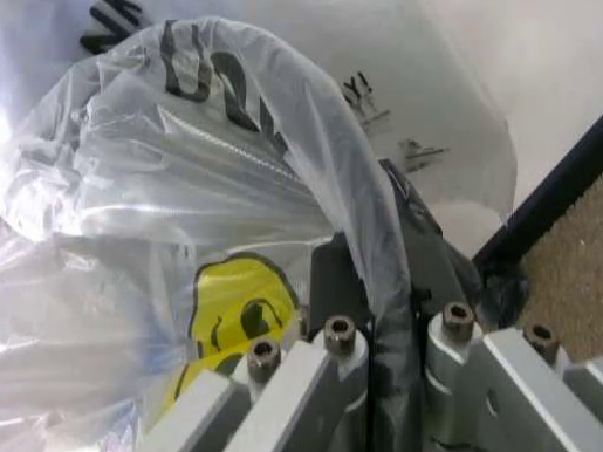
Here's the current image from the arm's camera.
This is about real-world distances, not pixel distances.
What is the Euclidean distance between the spot at pixel x=422, y=113 and the spot at pixel x=159, y=340? Answer in a sentence.
The straight-line distance between the spot at pixel x=422, y=113 and the spot at pixel x=159, y=340 is 19.0 cm.
Given the spot at pixel x=180, y=33 and the spot at pixel x=159, y=340, return the one farther from the camera. Answer in a sentence.
Between the spot at pixel x=180, y=33 and the spot at pixel x=159, y=340, the greater distance from the camera belongs to the spot at pixel x=159, y=340.
What's farther from the viewpoint: the spot at pixel x=422, y=113 or the spot at pixel x=411, y=375? Answer in a sentence.
Of the spot at pixel x=422, y=113 and the spot at pixel x=411, y=375, the more distant from the viewpoint is the spot at pixel x=422, y=113.
